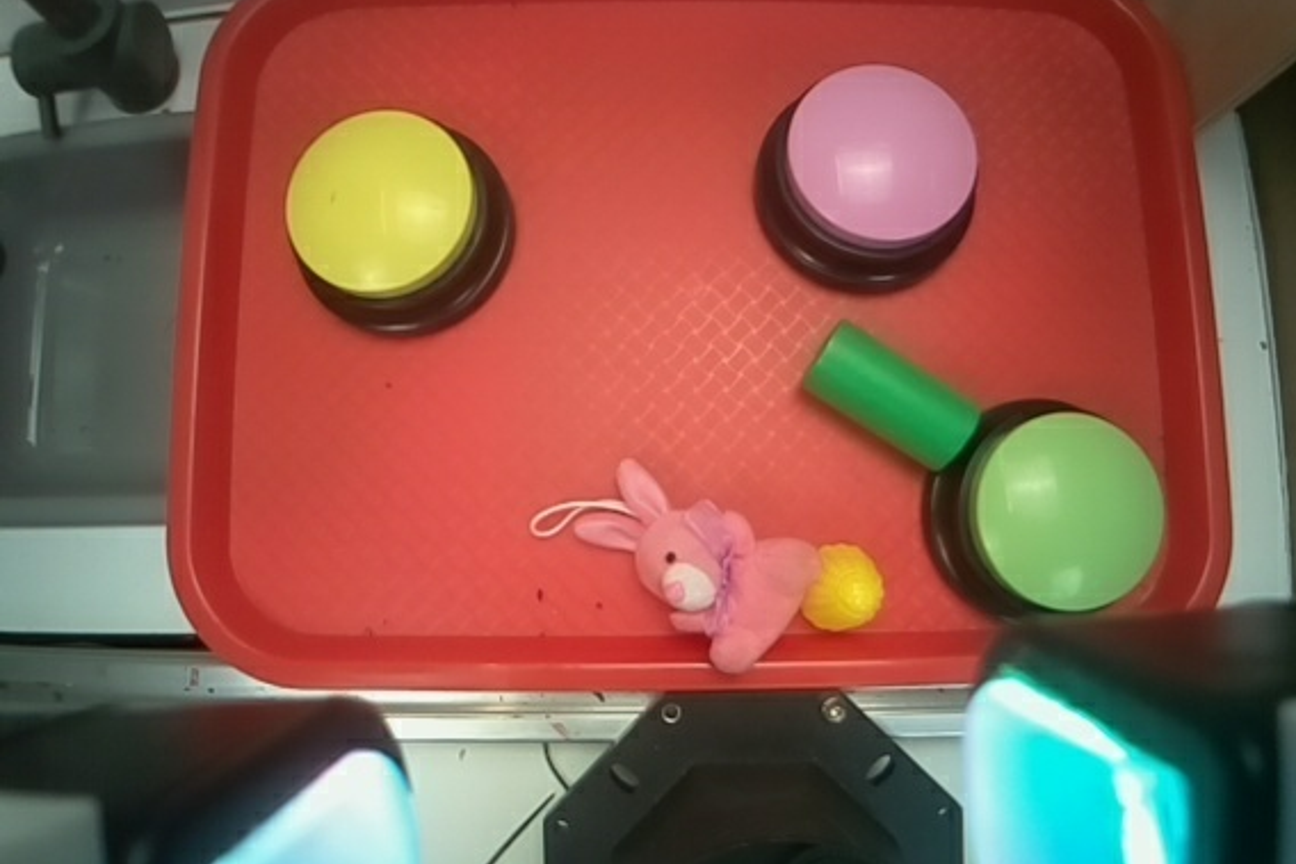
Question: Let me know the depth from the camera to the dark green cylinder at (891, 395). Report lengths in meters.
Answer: 0.266 meters

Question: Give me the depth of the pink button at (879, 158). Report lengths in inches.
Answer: 10.7 inches

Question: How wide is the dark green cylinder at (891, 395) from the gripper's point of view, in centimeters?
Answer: 2.8 centimeters

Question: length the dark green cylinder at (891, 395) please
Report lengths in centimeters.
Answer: 6.2 centimeters

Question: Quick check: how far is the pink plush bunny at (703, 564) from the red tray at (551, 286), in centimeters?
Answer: 12.9 centimeters

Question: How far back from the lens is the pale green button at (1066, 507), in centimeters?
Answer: 25.6 centimeters

